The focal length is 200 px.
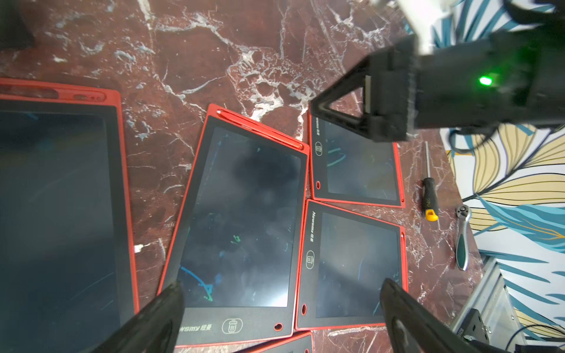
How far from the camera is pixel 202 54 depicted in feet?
0.783

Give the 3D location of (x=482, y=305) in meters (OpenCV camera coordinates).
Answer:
(0.464, 0.281, 0.457)

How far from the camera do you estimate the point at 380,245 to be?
324mm

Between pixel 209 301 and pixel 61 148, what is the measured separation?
17.4cm

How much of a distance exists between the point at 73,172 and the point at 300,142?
0.764ft

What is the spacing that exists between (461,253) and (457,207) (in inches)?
4.46

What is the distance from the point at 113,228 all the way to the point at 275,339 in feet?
0.621

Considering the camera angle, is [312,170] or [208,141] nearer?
[208,141]

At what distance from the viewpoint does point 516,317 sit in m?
0.532

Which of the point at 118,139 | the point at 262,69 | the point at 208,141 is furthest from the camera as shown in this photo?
the point at 262,69

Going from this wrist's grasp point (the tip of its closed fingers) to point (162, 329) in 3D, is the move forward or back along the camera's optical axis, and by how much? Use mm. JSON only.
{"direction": "back", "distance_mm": 17}

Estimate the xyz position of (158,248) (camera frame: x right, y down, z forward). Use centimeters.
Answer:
(-11.2, 6.2, 17.9)

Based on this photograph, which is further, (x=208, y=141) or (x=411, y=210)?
(x=411, y=210)

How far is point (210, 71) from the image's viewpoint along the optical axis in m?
0.239

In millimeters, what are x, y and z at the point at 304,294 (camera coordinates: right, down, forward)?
(28, 135, 239)

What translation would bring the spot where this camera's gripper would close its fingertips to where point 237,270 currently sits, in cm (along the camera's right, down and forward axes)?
(-4.7, 4.2, 11.1)

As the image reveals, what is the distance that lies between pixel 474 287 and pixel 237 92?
64.7 cm

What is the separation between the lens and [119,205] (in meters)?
0.169

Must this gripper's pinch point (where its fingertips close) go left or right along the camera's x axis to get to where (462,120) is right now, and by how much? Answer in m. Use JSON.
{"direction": "right", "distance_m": 0.130}

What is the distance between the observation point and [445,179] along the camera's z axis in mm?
499

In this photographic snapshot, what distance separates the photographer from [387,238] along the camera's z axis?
0.336 m

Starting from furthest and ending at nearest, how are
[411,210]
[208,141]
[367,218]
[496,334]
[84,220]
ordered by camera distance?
[496,334], [411,210], [367,218], [208,141], [84,220]

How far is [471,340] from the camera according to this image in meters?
0.384

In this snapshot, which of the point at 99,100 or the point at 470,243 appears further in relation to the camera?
the point at 470,243

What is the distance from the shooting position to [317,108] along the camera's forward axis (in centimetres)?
21.3

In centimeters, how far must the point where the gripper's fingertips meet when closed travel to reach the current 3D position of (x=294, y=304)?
16.3

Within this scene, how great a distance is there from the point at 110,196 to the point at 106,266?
5.3 cm
